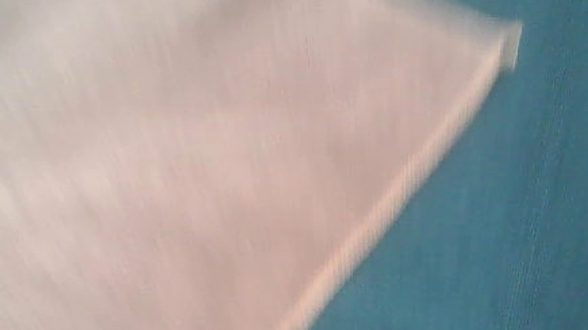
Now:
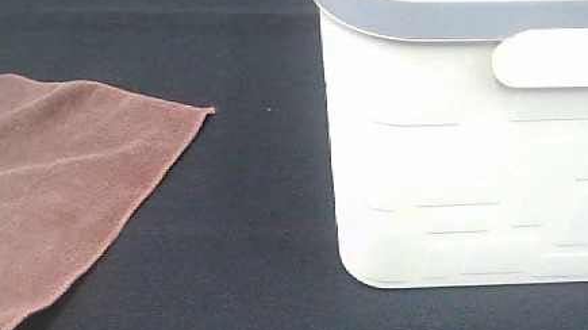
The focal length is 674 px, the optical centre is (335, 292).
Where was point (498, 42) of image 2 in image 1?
out of view
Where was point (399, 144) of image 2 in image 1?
out of view
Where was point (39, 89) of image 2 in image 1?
out of view
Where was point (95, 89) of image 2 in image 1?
out of view
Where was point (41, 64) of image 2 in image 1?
out of view
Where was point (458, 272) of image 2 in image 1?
out of view
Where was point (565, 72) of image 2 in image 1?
out of view
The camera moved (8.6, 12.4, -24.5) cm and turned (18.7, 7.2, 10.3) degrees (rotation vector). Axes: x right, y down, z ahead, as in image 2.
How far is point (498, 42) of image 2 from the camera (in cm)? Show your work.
Same point in image 1: out of view, so can't triangulate
Depth by eye ≈ 27.1 cm
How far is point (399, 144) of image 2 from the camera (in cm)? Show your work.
Same point in image 1: out of view, so can't triangulate
Depth by eye ≈ 31.3 cm
